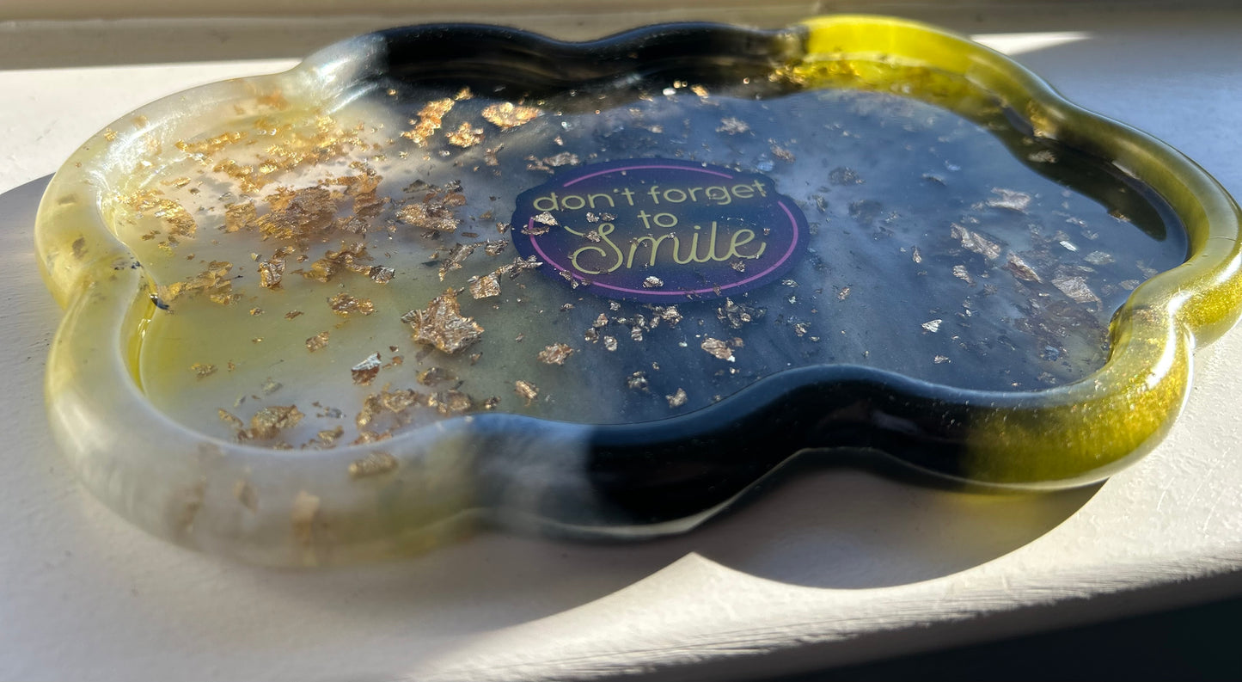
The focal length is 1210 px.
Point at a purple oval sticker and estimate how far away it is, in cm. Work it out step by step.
Location: (660, 229)
Opposite edges: (513, 224), (804, 234)
Span in pixels = √((804 − 513)² + (234 − 224)²) = 291 px
Actual span ≈ 4.9 cm
Depth = focal length × actual span ÷ span in pixels = 1210 × 4.9 ÷ 291 = 20.4 cm
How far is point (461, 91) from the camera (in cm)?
23.5
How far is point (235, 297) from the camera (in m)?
0.186
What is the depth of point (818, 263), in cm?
20.0
